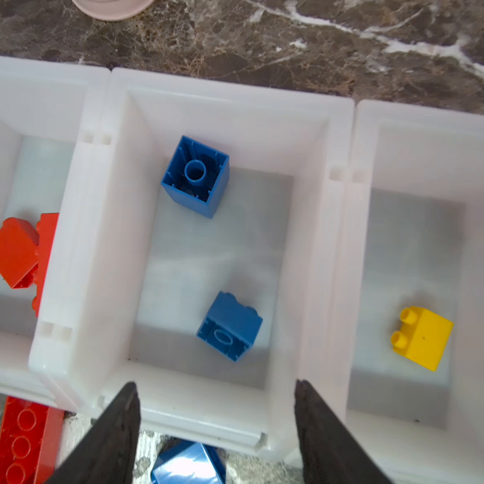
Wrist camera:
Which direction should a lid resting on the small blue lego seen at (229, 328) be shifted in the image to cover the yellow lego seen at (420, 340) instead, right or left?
right
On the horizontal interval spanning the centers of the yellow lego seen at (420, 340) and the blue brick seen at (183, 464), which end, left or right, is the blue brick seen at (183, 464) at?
left
